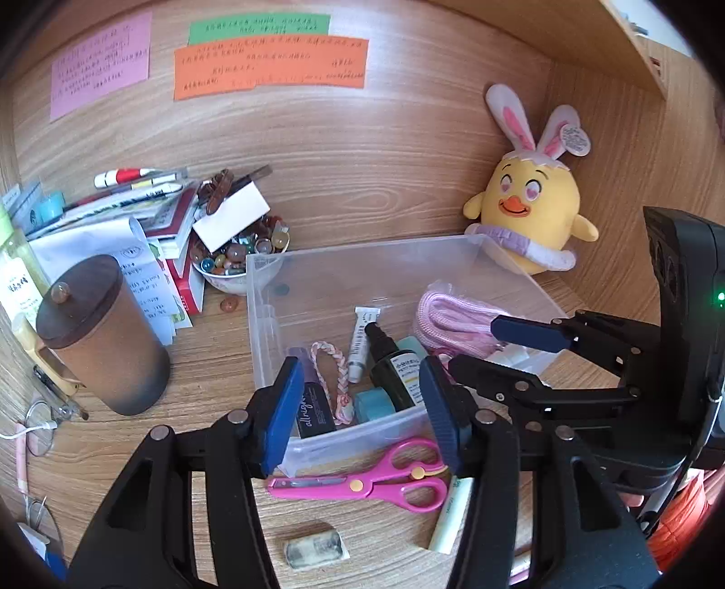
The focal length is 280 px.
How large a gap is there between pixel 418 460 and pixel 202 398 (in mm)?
184

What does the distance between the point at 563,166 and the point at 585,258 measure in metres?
0.151

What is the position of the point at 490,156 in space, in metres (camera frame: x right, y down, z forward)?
(0.204, -0.217, 0.371)

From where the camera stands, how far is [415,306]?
1.000 feet

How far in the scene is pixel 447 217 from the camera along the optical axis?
0.427 m

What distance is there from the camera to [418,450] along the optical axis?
188 millimetres

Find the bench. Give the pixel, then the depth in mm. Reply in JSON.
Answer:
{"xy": [204, 352], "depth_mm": 232}

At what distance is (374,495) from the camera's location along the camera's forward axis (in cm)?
15.4

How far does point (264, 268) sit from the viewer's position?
22.6 cm

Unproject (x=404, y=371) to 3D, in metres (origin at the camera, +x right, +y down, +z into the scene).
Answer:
(0.030, 0.056, 0.191)

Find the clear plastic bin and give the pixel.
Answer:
(268, 316)

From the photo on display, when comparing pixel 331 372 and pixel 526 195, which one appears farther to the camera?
pixel 526 195

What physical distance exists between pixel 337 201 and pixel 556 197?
28.8 cm

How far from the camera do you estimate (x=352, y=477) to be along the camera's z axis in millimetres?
163

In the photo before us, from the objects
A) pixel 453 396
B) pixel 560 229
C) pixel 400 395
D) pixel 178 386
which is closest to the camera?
pixel 453 396

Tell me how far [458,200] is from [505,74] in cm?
22.7

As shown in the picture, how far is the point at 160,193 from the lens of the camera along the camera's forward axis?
0.554 ft

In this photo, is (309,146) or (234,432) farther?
(309,146)

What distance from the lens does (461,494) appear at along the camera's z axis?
0.486ft

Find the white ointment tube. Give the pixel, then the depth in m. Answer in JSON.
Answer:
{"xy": [360, 341], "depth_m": 0.241}
